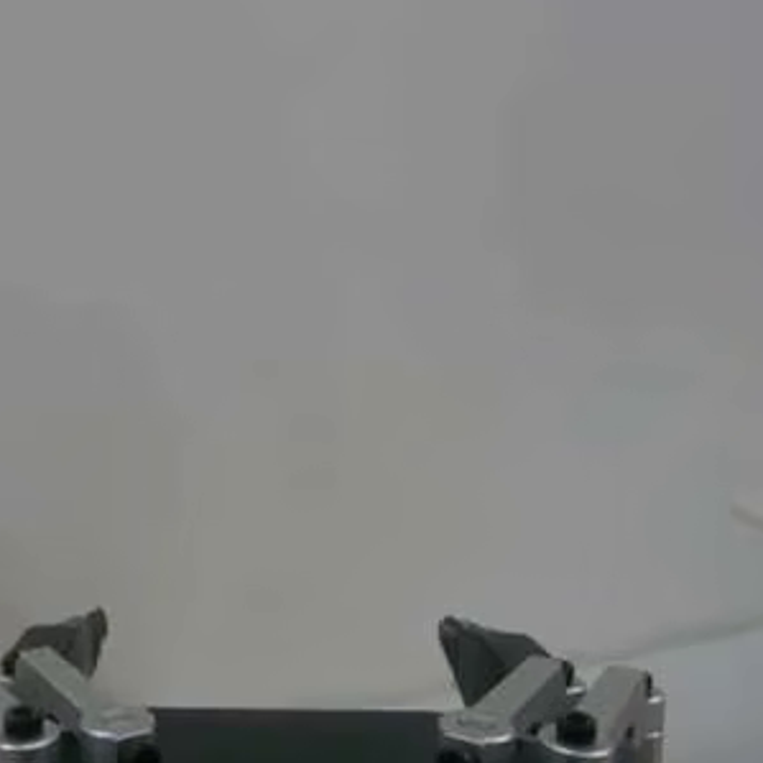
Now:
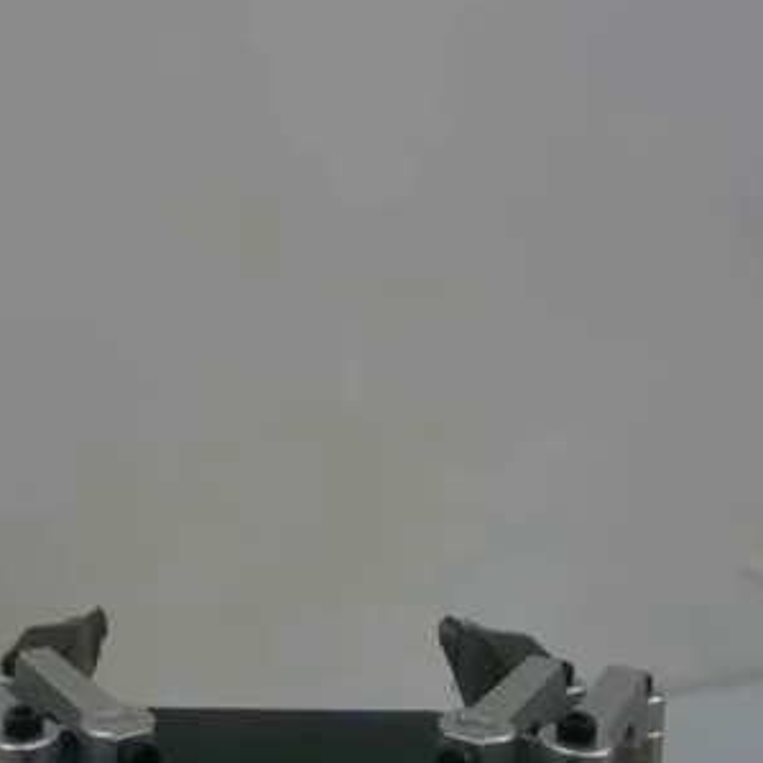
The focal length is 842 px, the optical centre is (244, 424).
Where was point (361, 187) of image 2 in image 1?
[361, 161]
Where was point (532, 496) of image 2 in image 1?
[536, 457]
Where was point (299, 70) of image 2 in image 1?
[297, 48]
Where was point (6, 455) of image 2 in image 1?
[25, 434]
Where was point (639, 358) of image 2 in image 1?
[637, 319]
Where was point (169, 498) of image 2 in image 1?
[184, 471]
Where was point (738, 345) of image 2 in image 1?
[735, 303]
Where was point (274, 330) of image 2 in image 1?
[280, 304]
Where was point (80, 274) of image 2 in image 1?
[90, 256]
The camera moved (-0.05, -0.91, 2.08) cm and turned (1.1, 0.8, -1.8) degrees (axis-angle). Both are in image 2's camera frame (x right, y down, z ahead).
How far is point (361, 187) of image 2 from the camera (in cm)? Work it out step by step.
Match in image 1: (361, 161)
Lens distortion: small
With the camera's turn undone = (361, 161) rotated by (-1.1, -0.8, 1.8) degrees = (356, 183)
Parallax in x = 356 − 361 = -5 px, too small to triangulate
Estimated depth ≈ 65.9 cm
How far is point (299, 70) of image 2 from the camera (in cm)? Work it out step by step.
Match in image 1: (297, 48)
Lens distortion: small
With the camera's turn undone = (297, 48) rotated by (-1.1, -0.8, 1.8) degrees = (296, 69)
Parallax in x = 296 − 299 = -3 px, too small to triangulate
Estimated depth ≈ 65.6 cm
